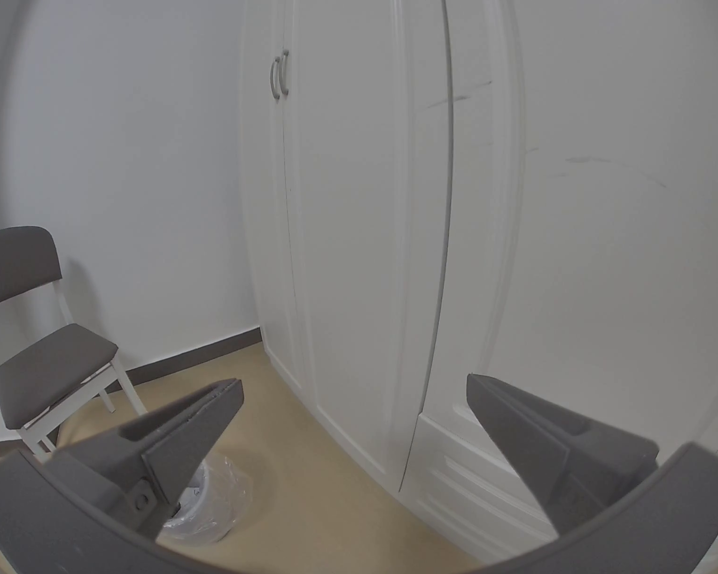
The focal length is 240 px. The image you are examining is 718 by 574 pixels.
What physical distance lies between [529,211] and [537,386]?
0.599 ft

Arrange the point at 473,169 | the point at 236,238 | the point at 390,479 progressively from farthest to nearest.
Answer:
the point at 236,238
the point at 390,479
the point at 473,169

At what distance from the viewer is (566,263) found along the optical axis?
0.579ft

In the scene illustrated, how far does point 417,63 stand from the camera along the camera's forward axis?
0.687ft

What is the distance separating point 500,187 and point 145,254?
114.9cm

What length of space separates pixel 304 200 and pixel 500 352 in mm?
431

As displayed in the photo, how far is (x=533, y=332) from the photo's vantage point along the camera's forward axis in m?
0.216

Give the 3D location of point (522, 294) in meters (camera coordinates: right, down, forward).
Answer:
(0.161, 0.010, 0.217)

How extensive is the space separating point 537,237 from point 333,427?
0.738 m

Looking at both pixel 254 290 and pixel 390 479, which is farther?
pixel 254 290

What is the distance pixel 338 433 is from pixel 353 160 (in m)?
0.736

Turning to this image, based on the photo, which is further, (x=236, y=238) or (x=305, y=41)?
(x=236, y=238)

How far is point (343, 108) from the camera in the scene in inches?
12.56

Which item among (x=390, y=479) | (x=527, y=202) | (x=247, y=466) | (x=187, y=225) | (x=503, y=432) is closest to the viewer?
(x=503, y=432)

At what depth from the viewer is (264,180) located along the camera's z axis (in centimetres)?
60.7

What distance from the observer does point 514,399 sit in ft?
0.229

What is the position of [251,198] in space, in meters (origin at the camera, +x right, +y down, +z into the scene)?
(-0.350, -0.283, 0.718)

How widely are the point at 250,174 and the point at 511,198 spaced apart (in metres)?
0.734

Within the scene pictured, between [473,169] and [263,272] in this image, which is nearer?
[473,169]

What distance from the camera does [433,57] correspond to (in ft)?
0.635

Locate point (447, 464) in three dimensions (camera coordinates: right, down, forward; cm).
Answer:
(15.0, 30.5, 35.7)

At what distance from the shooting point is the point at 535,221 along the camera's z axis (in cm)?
18.7

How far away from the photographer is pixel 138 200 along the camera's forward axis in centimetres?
69.4
